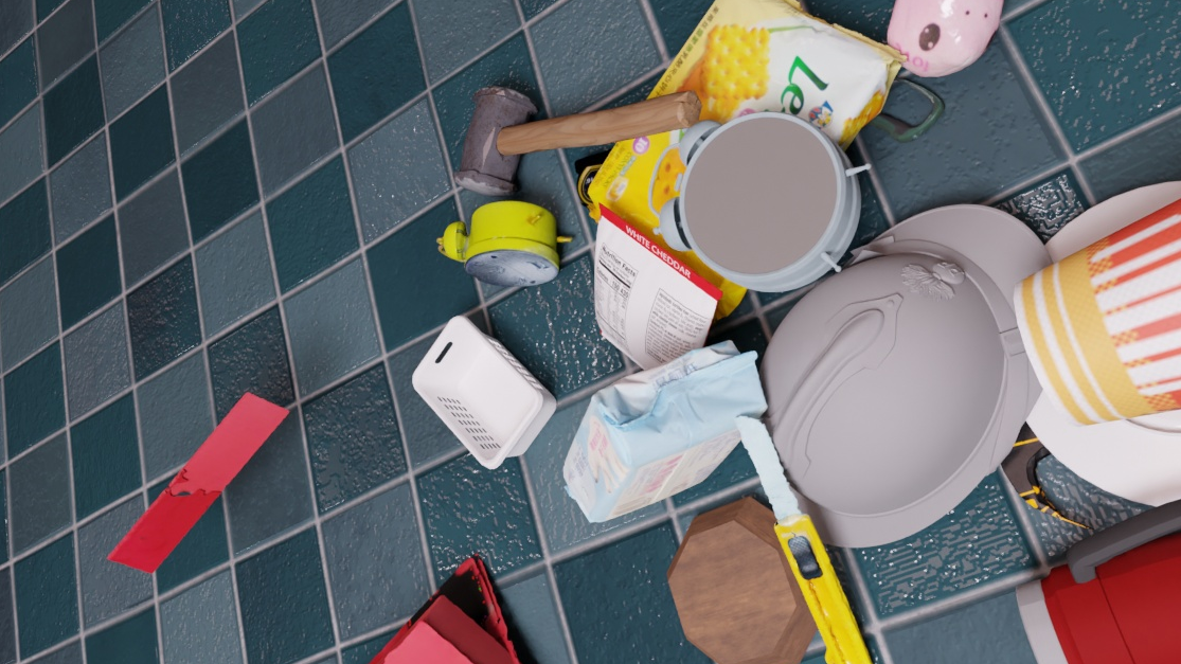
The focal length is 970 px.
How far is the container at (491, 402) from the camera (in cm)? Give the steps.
Opposite edges: (432, 344), (531, 443)
Real size ≈ 12.4 cm
Apparent size = √((531 - 432)² + (443 - 344)²) = 140 px
Distance from the camera = focal length × real size / apparent size = 970 × 12.4 / 140 = 85.9 cm
